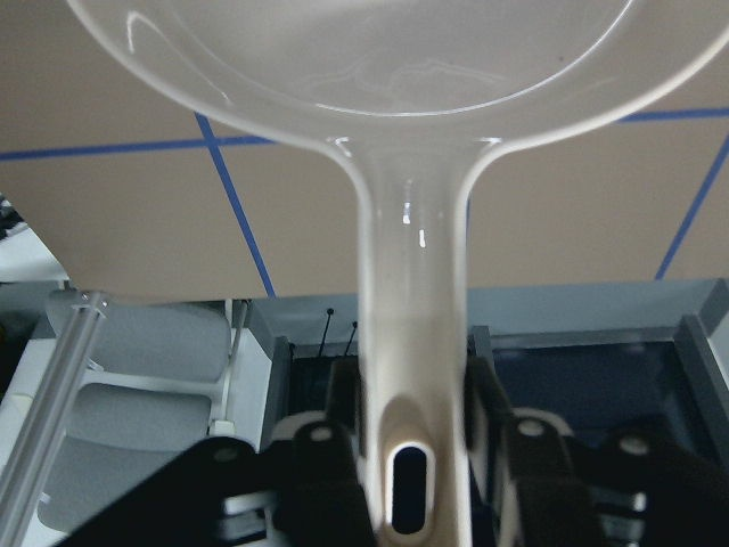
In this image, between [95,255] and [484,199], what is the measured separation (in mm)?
464

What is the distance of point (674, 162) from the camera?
0.515 meters

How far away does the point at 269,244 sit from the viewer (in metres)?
0.592

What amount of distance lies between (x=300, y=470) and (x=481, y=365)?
6.4 centimetres

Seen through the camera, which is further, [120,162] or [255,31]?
[120,162]

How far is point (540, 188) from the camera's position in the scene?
1.789 feet

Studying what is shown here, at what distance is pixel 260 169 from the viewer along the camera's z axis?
20.25 inches

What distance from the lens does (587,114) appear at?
15.1 cm

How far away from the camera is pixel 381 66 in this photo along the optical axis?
0.606 feet

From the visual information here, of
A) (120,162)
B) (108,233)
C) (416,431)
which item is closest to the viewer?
(416,431)

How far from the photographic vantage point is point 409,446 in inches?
5.64

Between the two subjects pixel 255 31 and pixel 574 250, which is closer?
pixel 255 31

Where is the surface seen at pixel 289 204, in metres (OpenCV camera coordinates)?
(-0.082, -0.070, 0.545)

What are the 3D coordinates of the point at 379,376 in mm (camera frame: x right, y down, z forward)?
(3, 28, 144)

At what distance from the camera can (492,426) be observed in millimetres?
115

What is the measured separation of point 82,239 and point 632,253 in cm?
63.8

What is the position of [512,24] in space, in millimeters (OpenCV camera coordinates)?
(49, -85, 181)

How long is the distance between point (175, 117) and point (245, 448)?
445mm

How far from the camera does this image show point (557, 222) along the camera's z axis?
0.583 m

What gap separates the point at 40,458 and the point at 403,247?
0.689m

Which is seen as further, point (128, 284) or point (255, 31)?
point (128, 284)

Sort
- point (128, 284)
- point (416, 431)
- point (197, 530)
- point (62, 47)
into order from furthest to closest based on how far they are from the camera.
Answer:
point (128, 284) > point (62, 47) > point (416, 431) > point (197, 530)

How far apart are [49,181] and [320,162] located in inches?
11.24
